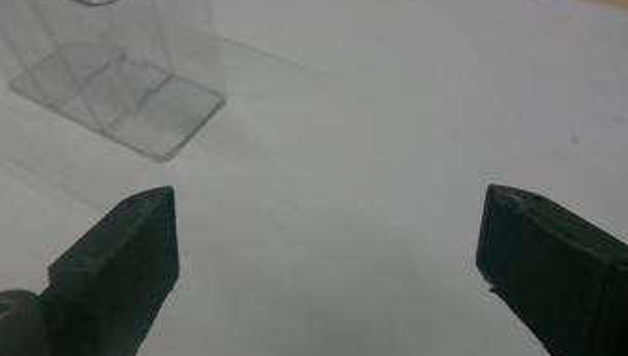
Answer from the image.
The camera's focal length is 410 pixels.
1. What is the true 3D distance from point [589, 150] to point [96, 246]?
Around 24.0 cm, point to point.
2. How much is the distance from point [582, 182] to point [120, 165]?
Just about 23.1 cm.
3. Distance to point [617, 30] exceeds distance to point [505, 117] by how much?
5.4 cm.
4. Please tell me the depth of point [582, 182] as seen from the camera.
It's roughly 20.9 cm from the lens.
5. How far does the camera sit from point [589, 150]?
Close to 22.2 cm.
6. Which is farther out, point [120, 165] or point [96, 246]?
That's point [120, 165].
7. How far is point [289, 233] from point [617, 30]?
I get 27.1 cm.
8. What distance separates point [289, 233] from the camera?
Around 18.3 cm.
